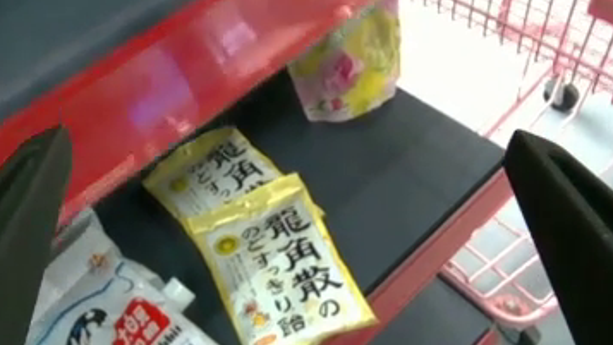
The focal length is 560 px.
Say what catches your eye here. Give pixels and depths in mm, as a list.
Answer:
- green-and-yellow pouch [345, 71]: 670 mm

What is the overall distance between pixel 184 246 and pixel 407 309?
0.48 metres

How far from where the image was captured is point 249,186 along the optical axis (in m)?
0.64

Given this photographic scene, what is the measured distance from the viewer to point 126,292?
0.54 metres

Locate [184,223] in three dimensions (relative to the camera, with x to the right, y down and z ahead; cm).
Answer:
(-13.7, 5.8, 62.3)

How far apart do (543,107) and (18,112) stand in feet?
3.96

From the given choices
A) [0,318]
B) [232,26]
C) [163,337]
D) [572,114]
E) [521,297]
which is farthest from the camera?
[572,114]

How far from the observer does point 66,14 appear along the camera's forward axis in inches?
7.93

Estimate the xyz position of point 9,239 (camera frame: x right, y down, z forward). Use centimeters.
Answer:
(-4.9, 1.1, 8.9)

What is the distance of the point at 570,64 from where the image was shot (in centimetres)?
58.7

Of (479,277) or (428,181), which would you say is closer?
(428,181)

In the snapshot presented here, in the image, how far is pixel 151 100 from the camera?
0.20m

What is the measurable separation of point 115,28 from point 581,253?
161 millimetres

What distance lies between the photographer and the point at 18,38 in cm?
19.6

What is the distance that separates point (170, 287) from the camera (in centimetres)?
56.0

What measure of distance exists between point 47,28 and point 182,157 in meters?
0.49

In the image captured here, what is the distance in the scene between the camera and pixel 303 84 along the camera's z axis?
0.68 m
